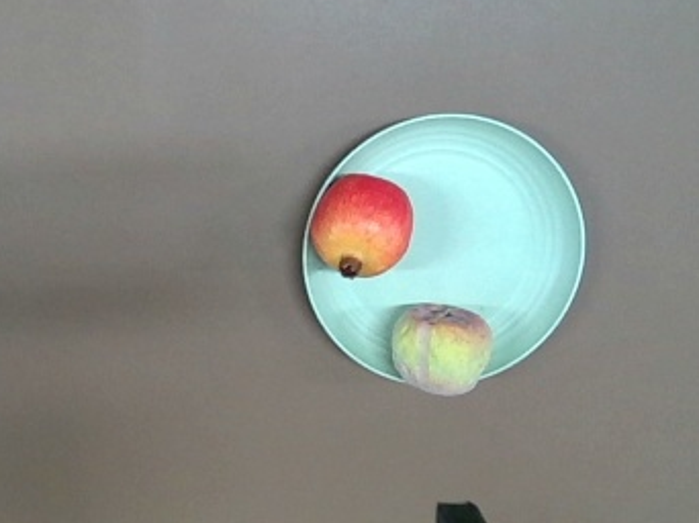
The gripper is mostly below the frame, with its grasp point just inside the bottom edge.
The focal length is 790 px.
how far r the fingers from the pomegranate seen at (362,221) approx. 40.5 cm
